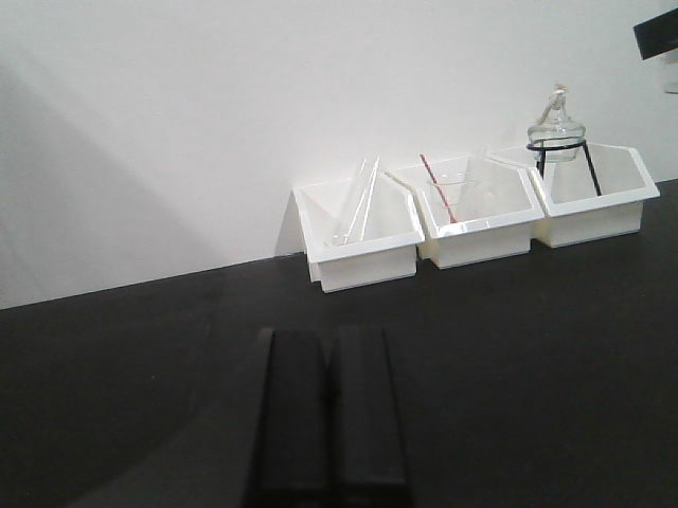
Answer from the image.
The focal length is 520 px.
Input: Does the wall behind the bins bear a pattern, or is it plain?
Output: Plain, without a pattern
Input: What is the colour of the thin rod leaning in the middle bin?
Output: The thin rod in the middle bin is red.
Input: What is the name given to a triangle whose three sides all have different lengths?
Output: A scalene triangle
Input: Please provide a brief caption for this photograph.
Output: Bins of glassware against a wall
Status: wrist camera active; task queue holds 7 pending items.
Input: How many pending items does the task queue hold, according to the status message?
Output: The task queue holds 7 pending items.
Input: Is the stoppered flask seen at (555, 124) less than 90 centimeters out from the lens?
Output: yep
Input: Need depth of the black worktop seen at (551, 350) from the camera.
Output: 48.5 centimeters
